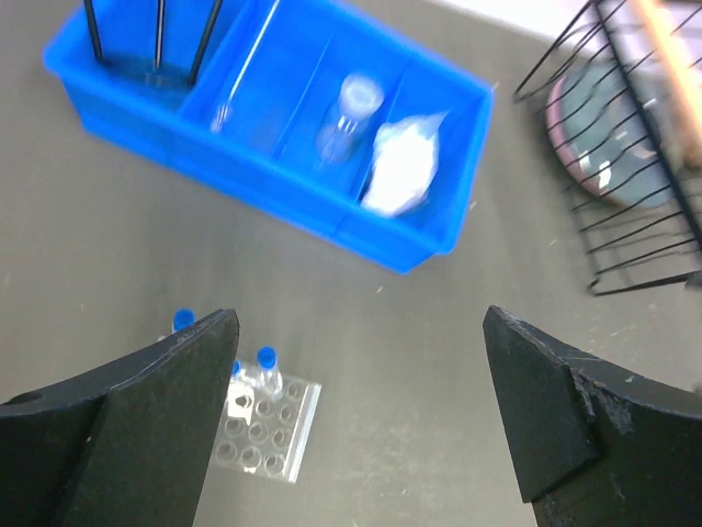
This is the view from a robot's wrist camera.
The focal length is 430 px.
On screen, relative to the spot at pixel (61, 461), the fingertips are higher.
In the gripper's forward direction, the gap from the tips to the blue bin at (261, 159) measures 197 mm.
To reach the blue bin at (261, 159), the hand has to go left.
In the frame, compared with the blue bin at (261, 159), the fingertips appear lower.
